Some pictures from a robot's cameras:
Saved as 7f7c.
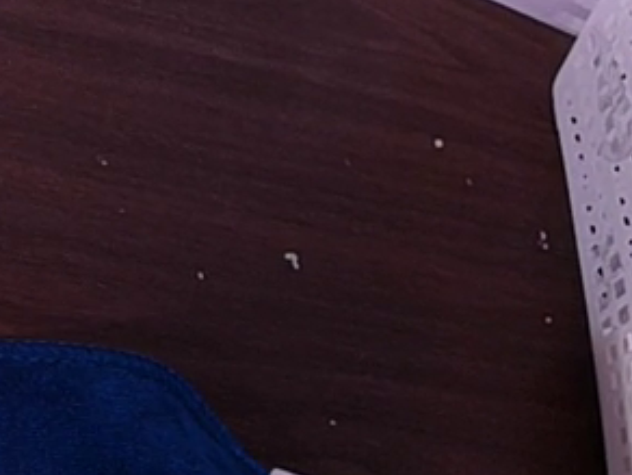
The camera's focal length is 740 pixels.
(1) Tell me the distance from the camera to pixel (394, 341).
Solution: 24.4 cm
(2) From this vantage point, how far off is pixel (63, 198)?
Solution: 21.7 cm
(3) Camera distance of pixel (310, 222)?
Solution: 25.0 cm
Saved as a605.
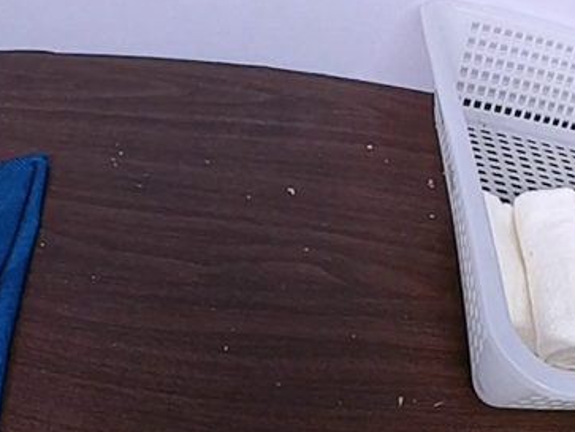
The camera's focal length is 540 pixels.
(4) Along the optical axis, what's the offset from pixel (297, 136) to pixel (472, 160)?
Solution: -15.8 cm
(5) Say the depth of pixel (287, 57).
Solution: 49.6 cm
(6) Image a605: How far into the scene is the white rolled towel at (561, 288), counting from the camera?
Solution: 29.3 cm
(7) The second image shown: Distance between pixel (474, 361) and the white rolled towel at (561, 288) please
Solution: 7.0 cm
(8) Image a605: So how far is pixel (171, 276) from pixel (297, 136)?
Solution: 16.6 cm
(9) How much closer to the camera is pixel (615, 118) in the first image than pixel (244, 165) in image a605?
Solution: 15.0 cm
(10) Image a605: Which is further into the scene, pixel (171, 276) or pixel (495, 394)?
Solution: pixel (171, 276)
